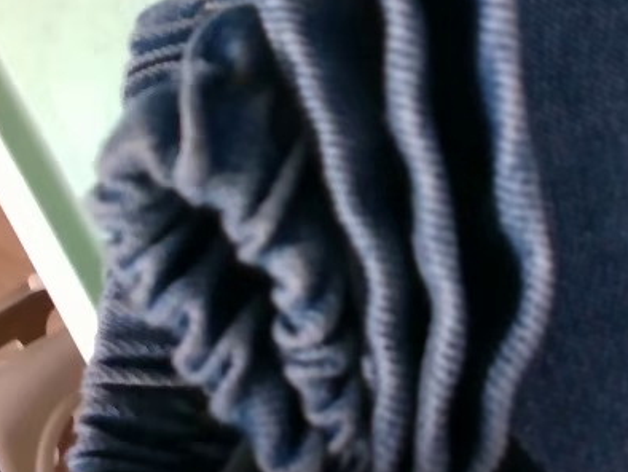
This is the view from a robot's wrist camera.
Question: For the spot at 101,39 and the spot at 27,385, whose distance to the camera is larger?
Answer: spot at 27,385

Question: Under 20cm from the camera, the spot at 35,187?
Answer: No

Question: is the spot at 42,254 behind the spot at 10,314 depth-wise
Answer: No

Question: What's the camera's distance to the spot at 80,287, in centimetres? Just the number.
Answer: 34.6

